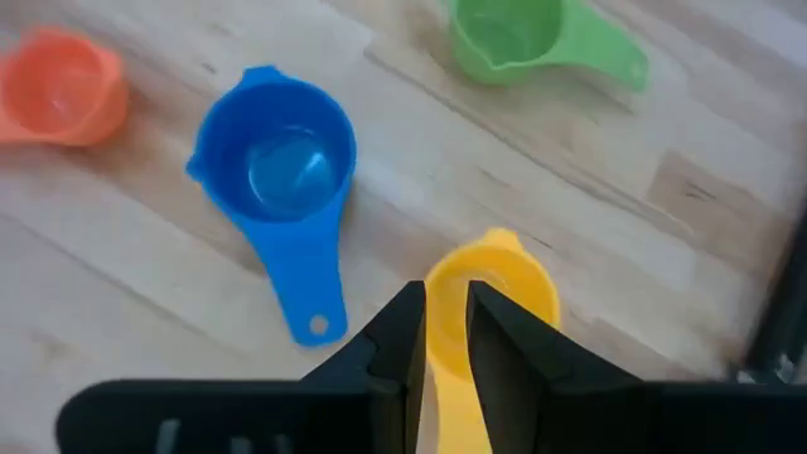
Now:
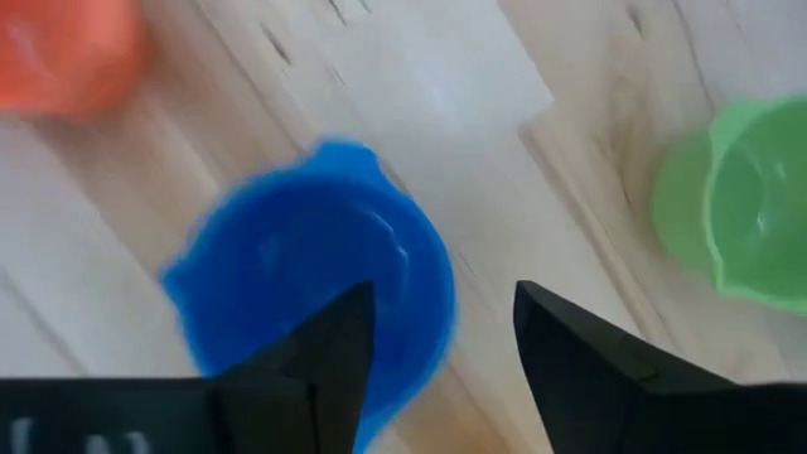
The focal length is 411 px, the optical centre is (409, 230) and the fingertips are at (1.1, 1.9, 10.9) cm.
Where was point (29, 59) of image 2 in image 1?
[67, 116]
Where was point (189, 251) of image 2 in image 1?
[196, 148]
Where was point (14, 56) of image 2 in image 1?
[59, 116]
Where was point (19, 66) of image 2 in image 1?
[63, 120]
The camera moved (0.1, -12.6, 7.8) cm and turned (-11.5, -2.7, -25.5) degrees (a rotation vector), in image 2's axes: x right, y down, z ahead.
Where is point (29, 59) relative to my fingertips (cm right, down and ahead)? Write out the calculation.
Same point in image 1: (67, 116)
Lens distortion: small
Without the rotation = (67, 116) rotated by (11.5, 2.7, 25.5) degrees = (167, -120)
Disparity in y = -120 - 59 = -179 px
Pixels from centre = -120 - 230 = -350 px
Depth = (focal length * move down - pixels from centre * move ahead) / disparity = (411 * (-12.6) - (-350) * 7.8) / (-179) = (-5178.6 - (-2730)) / (-179) = -2448.6 / (-179) = 13.7 cm
Right of the camera ~ -12.8 cm
Down from the camera ~ -5.8 cm
From the fingertips = (right, down, depth) - fingertips = (-12.8, -5.8, 13.7) - (1.1, 1.9, 10.9) = (-13.9, -7.7, 2.8) cm
Would the fingertips close on that exact spot? no
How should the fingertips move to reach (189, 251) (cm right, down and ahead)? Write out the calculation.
Same point in image 1: (196, 148)
Lens distortion: small
Without the rotation = (196, 148) rotated by (11.5, 2.7, 25.5) degrees = (280, -25)
Disparity in y = -25 - 251 = -276 px
Pixels from centre = -25 - 230 = -255 px
Depth = (focal length * move down - pixels from centre * move ahead) / disparity = (411 * (-12.6) - (-255) * 7.8) / (-276) = (-5178.6 - (-1989)) / (-276) = -3189.6 / (-276) = 11.6 cm
Right of the camera = (x - centre x) * depth / focal length = (189 - 409) * 11.6 / 411 = -6.2 cm
Down from the camera = (y - centre y) * depth / focal length = (251 - 230) * 11.6 / 411 = 0.6 cm
From the fingertips = (right, down, depth) - fingertips = (-6.2, 0.6, 11.6) - (1.1, 1.9, 10.9) = (-7.3, -1.3, 0.7) cm
Would the fingertips close on that exact spot? no
